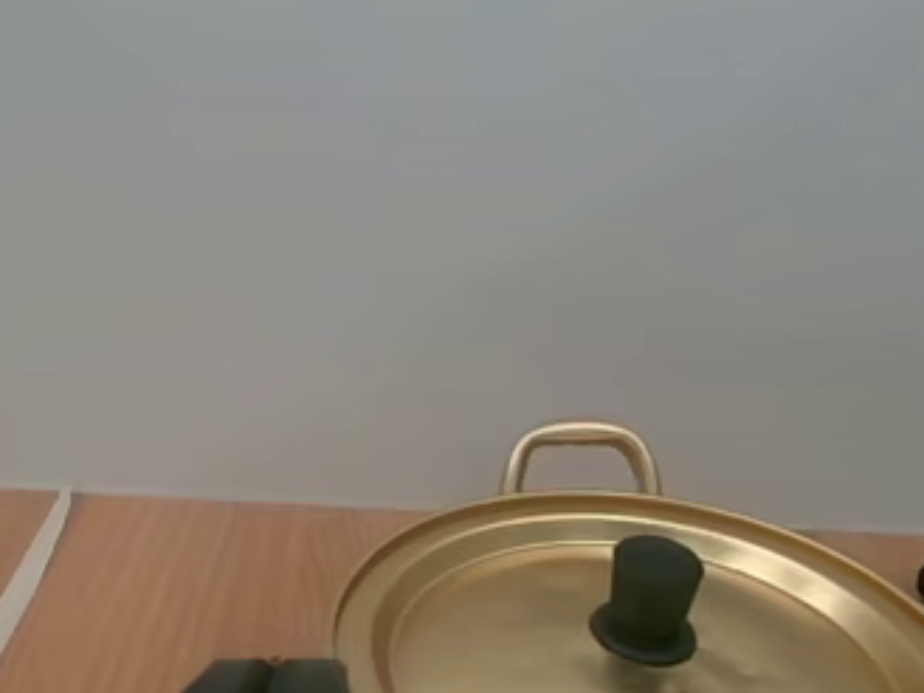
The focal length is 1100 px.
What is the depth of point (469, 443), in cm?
49.5
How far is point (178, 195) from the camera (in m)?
0.449
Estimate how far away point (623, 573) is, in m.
0.281
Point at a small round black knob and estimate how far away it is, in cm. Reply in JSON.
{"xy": [640, 623], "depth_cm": 28.2}
